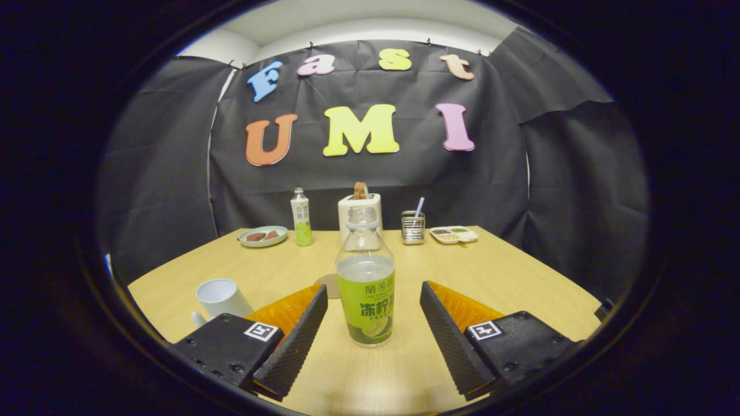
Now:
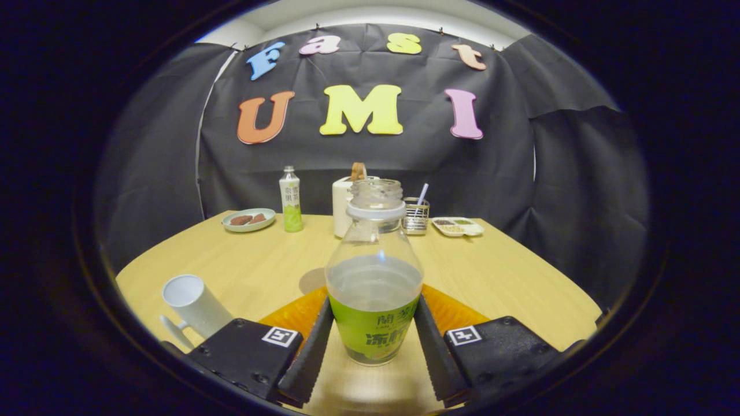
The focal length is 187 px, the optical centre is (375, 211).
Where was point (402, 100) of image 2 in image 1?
[396, 119]
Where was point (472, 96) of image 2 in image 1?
[462, 108]
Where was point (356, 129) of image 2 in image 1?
[356, 150]
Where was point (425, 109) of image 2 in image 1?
[418, 126]
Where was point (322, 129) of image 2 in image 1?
[326, 151]
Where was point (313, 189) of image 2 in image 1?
[320, 208]
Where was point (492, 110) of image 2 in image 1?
[483, 119]
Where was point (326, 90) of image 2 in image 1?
[326, 112]
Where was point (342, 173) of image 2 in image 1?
[346, 191]
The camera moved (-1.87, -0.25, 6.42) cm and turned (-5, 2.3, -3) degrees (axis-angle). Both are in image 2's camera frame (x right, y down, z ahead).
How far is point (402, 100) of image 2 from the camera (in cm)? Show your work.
In image 1: (396, 119)
Lens distortion: too large to triangulate
Depth ≈ 66.4 cm
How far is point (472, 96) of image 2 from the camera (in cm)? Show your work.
In image 1: (462, 108)
Lens distortion: too large to triangulate
Depth ≈ 61.1 cm
